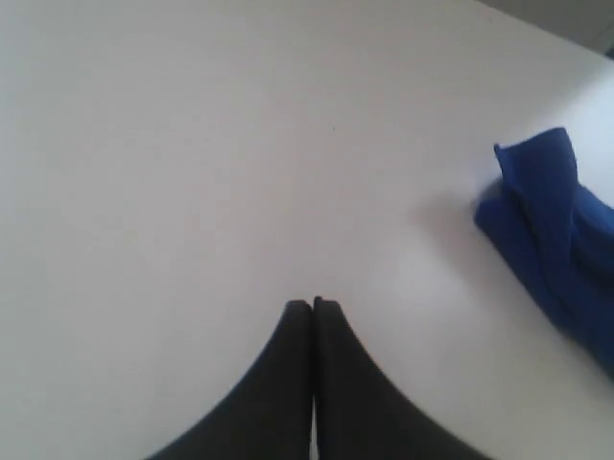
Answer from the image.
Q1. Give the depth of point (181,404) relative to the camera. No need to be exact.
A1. roughly 240 mm

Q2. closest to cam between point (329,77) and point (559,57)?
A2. point (329,77)

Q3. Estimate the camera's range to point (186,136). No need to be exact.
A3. roughly 337 mm

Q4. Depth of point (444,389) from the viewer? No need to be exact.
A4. roughly 301 mm

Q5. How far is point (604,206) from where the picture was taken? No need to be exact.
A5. roughly 448 mm

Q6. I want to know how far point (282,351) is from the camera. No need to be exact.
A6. roughly 90 mm

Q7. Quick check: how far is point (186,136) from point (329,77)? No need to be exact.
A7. roughly 165 mm

